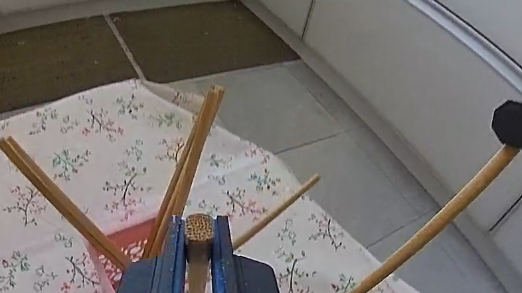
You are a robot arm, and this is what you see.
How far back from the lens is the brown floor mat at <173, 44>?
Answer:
About 47.7 in from the camera.
